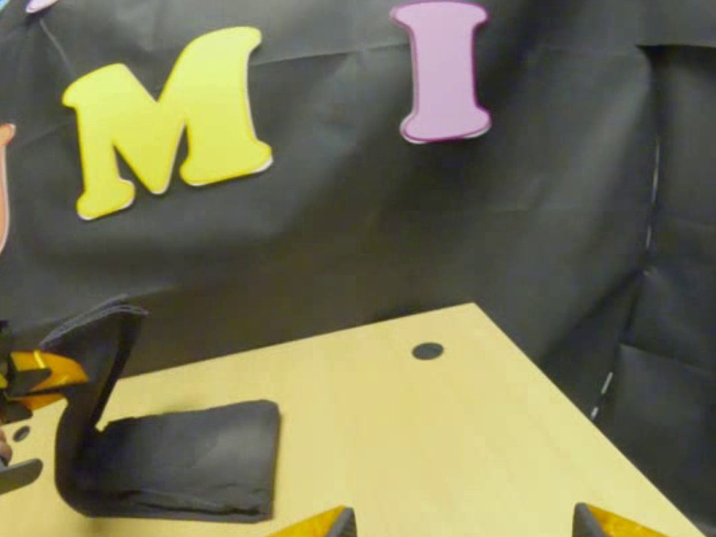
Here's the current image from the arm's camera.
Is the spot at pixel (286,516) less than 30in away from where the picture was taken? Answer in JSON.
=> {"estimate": true}
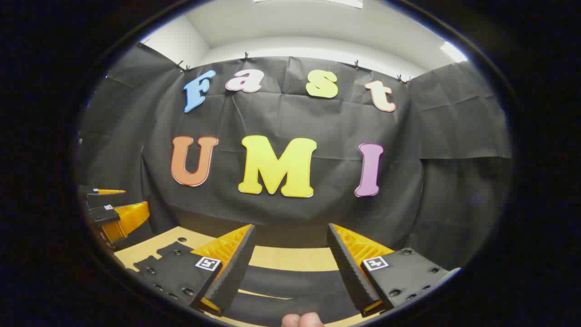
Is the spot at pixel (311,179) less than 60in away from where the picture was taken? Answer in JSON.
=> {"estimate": true}
